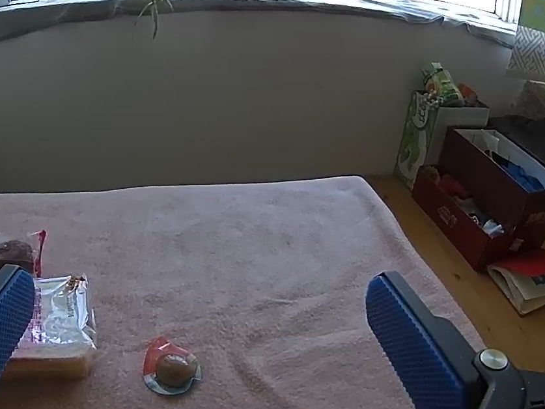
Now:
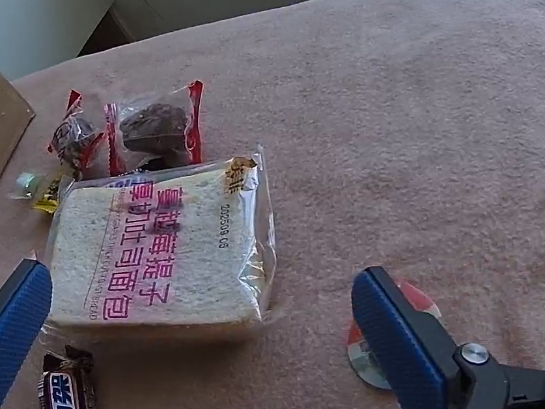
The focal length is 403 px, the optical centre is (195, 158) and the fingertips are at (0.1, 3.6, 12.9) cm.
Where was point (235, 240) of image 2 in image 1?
[77, 315]
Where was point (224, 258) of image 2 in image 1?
[72, 322]
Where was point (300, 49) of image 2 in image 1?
[108, 222]
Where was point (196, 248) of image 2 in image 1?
[53, 317]
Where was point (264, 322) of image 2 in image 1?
[92, 366]
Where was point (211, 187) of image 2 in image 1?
[58, 289]
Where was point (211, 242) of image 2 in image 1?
[63, 314]
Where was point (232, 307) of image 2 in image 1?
[78, 348]
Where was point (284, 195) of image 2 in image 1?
[96, 304]
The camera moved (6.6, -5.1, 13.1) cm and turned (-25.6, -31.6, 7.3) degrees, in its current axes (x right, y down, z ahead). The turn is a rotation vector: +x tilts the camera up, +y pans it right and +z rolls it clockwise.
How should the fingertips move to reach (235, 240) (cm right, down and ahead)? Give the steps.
Match in image 1: (77, 315)
Lens distortion: too large to triangulate
Estimated depth ~ 16.2 cm
Right of the camera = (x - centre x) * depth / focal length = (235 - 195) * 16.2 / 403 = 1.6 cm
Down from the camera = (y - centre y) * depth / focal length = (240 - 158) * 16.2 / 403 = 3.3 cm
From the fingertips = (right, down, depth) - fingertips = (1.6, 3.3, 16.2) - (0.1, 3.6, 12.9) = (1.5, -0.3, 3.3) cm
Between the fingers? no
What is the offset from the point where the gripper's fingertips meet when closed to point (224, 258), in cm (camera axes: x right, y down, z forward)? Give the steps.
Match in image 1: (72, 322)
Lens distortion: too large to triangulate
Estimated depth ~ 15.8 cm
Right of the camera = (x - centre x) * depth / focal length = (224 - 195) * 15.8 / 403 = 1.1 cm
Down from the camera = (y - centre y) * depth / focal length = (258 - 158) * 15.8 / 403 = 3.9 cm
From the fingertips = (right, down, depth) - fingertips = (1.1, 3.9, 15.8) - (0.1, 3.6, 12.9) = (1.0, 0.3, 2.9) cm
Between the fingers? no
